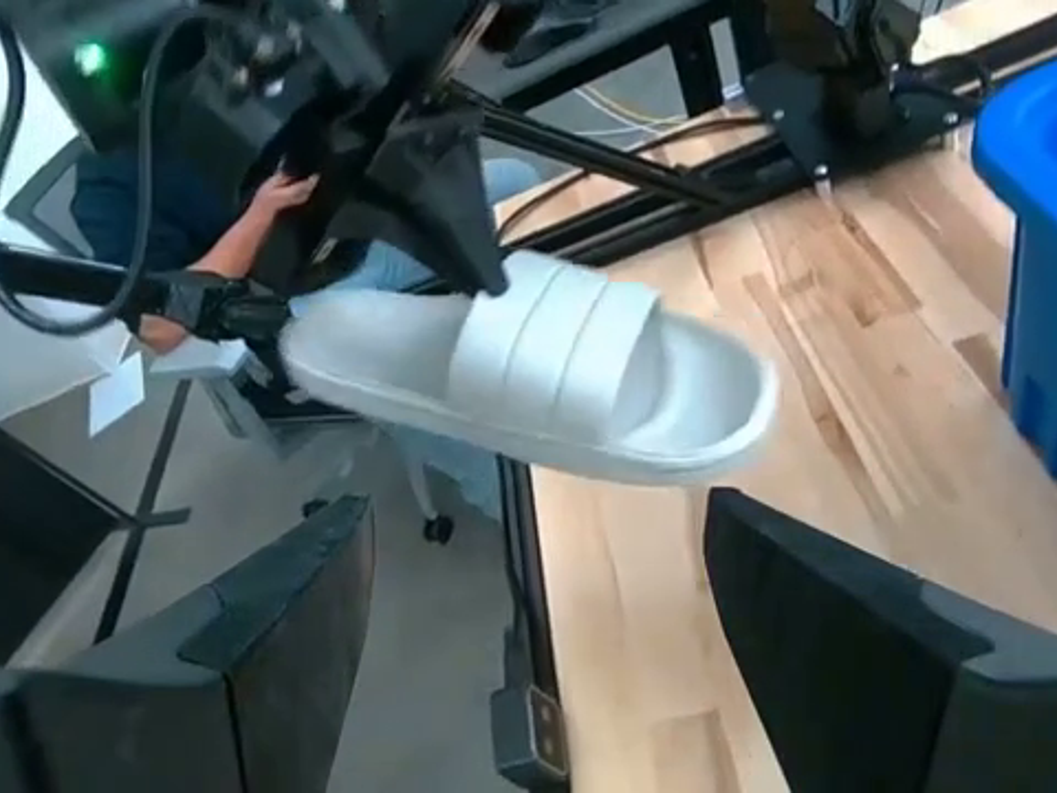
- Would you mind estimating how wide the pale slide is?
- 8.5 centimetres
